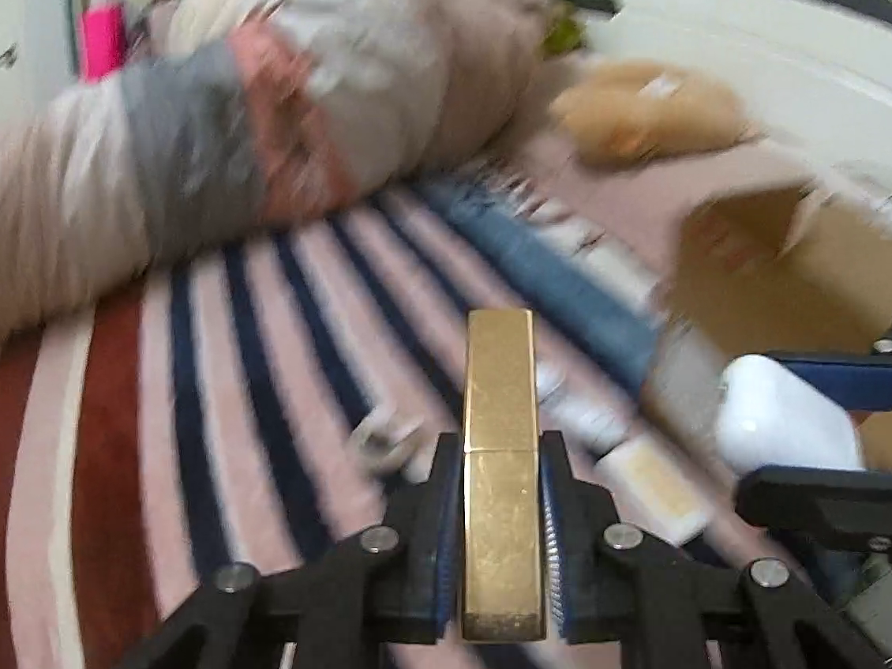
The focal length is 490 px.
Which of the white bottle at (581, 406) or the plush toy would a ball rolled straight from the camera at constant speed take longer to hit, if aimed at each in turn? the plush toy
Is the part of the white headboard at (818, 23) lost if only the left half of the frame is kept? yes
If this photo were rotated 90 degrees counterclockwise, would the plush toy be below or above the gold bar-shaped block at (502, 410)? above
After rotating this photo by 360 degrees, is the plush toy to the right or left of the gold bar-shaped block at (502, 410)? right
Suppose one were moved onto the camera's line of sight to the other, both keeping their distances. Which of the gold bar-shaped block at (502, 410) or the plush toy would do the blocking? the gold bar-shaped block
